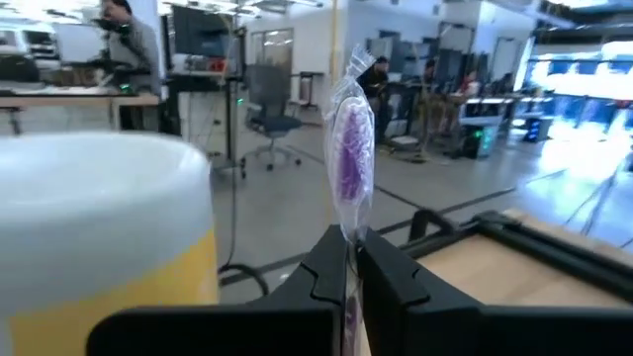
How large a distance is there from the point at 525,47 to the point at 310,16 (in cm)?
341.6

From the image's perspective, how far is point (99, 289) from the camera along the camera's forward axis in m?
0.09

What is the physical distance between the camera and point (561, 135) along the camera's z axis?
4.84m

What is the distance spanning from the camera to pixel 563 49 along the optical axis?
475.3 centimetres

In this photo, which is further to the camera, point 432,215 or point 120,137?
point 432,215

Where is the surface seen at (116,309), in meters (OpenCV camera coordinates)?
(-0.063, 0.040, 0.099)

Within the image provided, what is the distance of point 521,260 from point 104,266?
1.765 ft

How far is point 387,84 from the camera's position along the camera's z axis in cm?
454.1

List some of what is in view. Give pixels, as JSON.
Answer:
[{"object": "wrapped toothbrush", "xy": [352, 157]}]

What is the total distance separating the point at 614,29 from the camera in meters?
4.46

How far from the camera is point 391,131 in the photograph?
4.85 m

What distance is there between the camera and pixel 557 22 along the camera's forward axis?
473.2cm

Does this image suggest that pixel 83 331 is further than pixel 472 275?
No

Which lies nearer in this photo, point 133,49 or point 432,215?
point 432,215

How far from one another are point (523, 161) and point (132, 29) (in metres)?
4.88

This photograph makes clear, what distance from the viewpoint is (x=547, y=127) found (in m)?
4.92

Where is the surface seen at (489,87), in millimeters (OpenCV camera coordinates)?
(2602, -1437, 4868)

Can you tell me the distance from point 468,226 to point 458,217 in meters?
2.33
